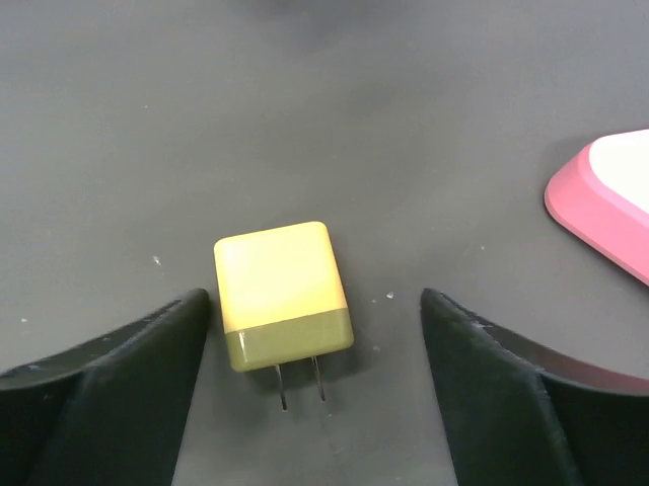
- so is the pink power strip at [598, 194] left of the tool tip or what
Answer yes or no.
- no
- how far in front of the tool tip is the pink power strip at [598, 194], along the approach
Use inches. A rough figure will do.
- Close to 1 inch.
